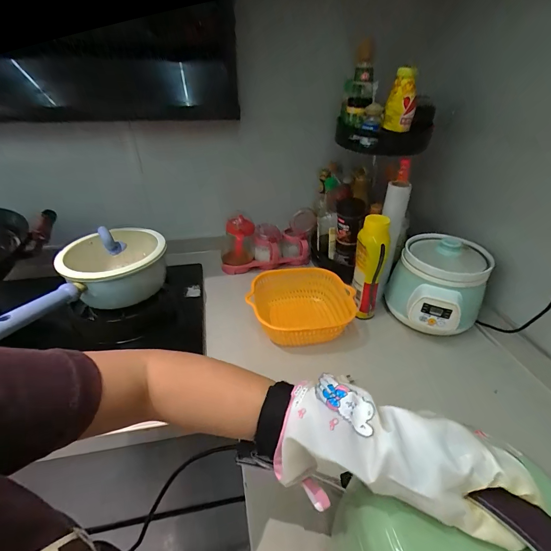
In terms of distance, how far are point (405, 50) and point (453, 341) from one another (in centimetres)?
65.3

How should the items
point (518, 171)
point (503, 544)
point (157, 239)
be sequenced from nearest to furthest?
point (503, 544), point (157, 239), point (518, 171)

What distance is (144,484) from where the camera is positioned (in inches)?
24.74

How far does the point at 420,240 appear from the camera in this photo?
75.8 cm

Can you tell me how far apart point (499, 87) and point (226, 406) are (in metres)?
0.90

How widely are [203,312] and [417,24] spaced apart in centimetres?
81.6

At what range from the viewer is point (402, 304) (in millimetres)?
738

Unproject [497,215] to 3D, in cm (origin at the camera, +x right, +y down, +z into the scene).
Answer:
(65.6, -17.6, 92.8)

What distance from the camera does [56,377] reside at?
0.23 meters

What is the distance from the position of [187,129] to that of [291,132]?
40.1 cm

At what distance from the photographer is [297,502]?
1.411 ft

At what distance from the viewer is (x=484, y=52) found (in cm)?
66.8

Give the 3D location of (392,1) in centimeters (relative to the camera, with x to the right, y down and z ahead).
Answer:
(22.2, -51.8, 59.3)

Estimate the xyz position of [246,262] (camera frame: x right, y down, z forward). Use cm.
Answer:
(-8.7, -3.9, 95.4)

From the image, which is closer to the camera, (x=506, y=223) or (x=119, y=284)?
(x=119, y=284)

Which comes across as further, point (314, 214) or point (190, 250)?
point (190, 250)

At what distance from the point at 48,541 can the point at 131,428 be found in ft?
1.25

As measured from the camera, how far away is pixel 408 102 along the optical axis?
2.160 feet

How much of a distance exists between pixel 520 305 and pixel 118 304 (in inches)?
45.65

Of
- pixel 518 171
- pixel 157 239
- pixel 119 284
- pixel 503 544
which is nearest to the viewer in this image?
pixel 503 544

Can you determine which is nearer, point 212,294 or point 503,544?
point 503,544

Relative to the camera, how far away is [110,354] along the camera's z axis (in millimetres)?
289

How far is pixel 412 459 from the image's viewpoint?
0.802ft
